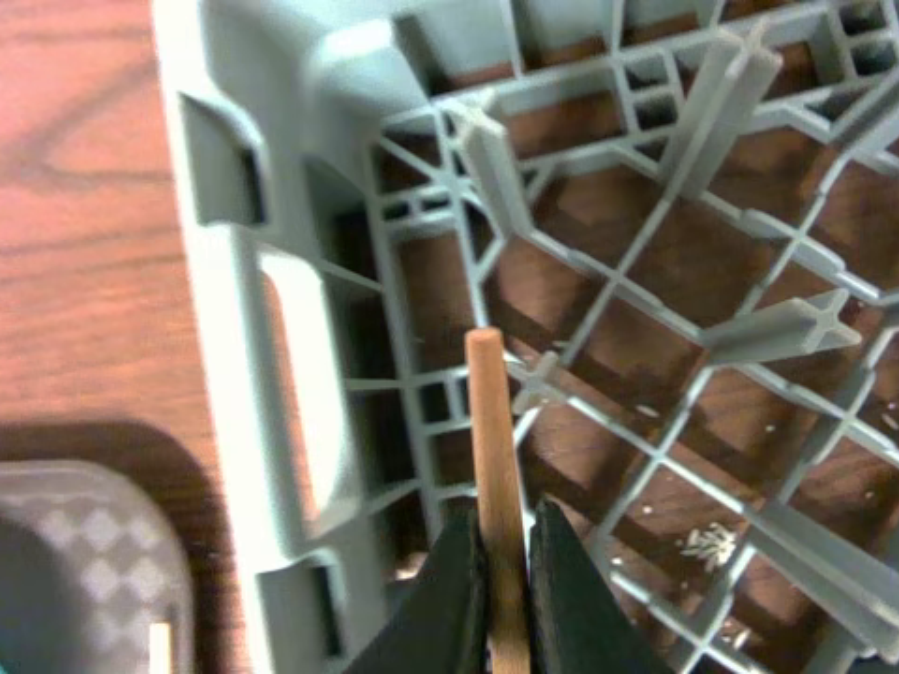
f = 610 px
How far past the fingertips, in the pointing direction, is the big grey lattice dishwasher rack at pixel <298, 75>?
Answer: Roughly 3.9 in.
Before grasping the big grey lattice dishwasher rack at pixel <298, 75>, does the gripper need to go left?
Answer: yes
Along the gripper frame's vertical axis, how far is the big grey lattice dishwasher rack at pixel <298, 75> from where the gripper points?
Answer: Up: 2.6 in.
